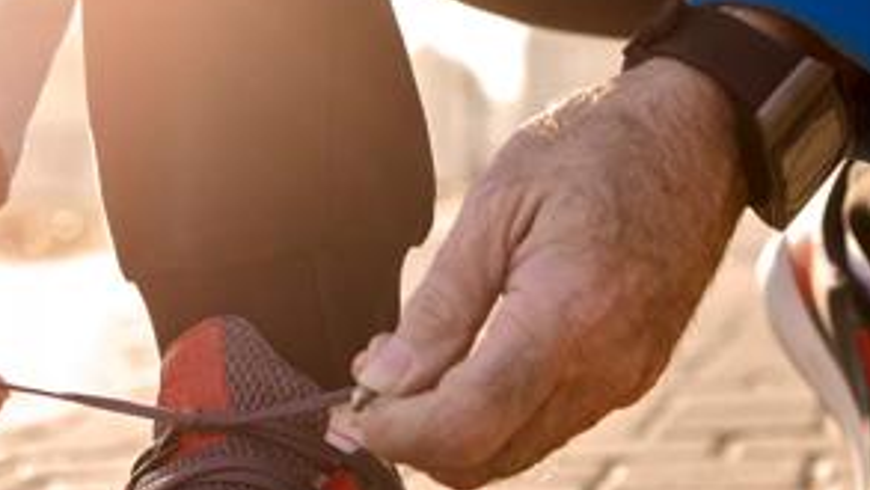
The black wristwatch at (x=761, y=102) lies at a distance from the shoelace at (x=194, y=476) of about 0.27 m.
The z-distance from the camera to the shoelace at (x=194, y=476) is 1.01 m.
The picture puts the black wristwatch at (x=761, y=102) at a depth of 0.84 m.
